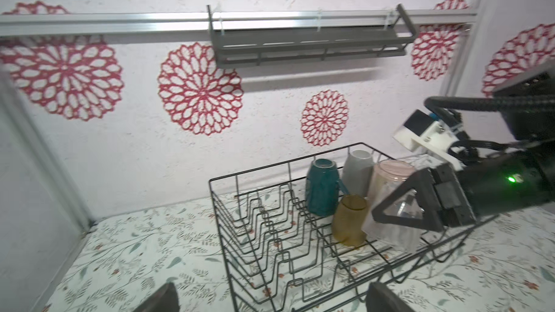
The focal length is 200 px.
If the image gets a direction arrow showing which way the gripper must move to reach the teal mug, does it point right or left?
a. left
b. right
b
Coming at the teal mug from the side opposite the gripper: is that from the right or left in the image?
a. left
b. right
b
